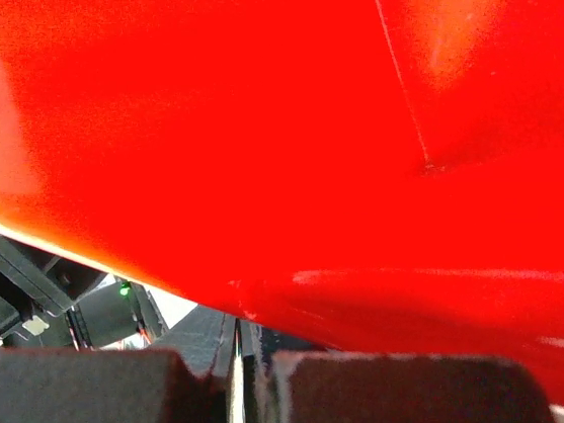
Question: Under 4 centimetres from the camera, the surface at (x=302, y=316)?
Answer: no

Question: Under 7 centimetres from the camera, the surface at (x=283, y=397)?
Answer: yes

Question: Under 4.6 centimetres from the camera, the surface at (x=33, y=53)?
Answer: no

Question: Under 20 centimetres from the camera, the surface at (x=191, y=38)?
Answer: yes

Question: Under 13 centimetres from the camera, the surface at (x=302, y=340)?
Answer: yes

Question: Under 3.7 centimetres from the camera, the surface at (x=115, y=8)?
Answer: no

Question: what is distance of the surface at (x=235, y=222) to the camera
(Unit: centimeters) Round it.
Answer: approximately 9 centimetres

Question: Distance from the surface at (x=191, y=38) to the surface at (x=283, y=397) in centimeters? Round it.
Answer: approximately 7 centimetres

